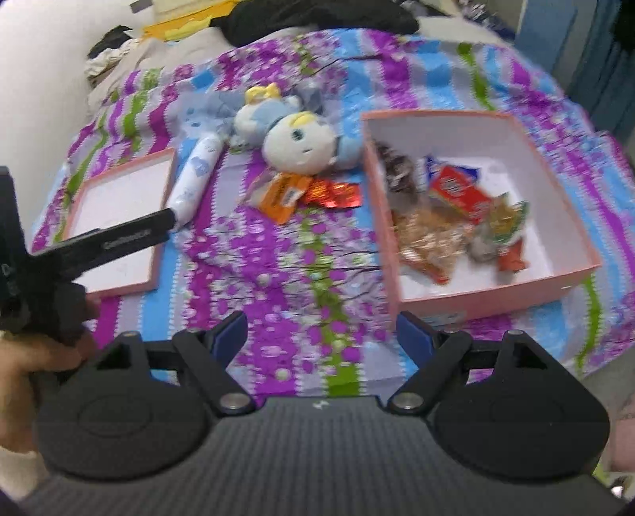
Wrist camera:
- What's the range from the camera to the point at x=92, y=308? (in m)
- 0.164 m
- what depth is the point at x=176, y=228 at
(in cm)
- 49.4 cm
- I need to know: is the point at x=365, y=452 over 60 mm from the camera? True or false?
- False
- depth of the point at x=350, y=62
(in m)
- 0.638 m
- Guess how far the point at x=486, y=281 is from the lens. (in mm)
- 402 mm
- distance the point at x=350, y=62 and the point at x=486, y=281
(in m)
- 0.597 m
